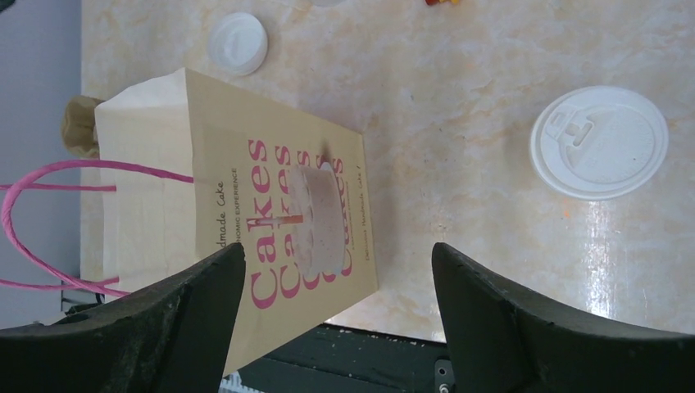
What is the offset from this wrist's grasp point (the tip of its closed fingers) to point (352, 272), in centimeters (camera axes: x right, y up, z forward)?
(1.0, -6.4, 25.9)

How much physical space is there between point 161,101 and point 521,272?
15.34 inches

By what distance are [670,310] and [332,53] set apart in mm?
481

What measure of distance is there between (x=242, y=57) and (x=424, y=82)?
0.281 meters

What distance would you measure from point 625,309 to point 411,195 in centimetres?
24.9

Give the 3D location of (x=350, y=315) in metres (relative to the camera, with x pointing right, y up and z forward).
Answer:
(0.003, -0.158, 0.481)

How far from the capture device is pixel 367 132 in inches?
18.58

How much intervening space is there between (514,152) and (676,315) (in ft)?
0.709

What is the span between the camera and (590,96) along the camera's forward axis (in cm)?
26.3

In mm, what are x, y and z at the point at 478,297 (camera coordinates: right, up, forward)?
(36, -27, 98)

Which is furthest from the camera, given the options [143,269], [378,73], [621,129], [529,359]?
[378,73]

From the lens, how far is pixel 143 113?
0.913 ft

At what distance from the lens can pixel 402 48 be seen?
1.482ft

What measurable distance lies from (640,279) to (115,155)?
49.2 centimetres

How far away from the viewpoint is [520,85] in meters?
0.393

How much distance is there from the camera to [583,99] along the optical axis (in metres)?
0.264

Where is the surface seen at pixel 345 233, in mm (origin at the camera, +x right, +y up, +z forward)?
(-3, -40, 405)

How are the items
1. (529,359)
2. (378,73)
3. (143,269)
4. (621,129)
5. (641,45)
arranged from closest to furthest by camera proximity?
(529,359), (621,129), (143,269), (641,45), (378,73)

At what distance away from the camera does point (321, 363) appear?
0.497 meters

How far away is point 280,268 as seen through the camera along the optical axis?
293mm

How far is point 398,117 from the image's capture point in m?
0.453

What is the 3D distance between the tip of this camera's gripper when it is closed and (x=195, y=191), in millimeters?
125

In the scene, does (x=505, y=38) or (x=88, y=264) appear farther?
(x=88, y=264)

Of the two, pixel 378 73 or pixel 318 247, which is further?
pixel 378 73

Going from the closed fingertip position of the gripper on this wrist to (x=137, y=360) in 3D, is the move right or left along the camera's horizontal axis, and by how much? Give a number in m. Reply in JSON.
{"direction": "left", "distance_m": 0.038}

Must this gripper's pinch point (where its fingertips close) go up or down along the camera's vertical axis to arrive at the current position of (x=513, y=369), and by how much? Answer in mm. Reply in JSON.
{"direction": "down", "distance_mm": 17}

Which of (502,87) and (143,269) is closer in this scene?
(143,269)
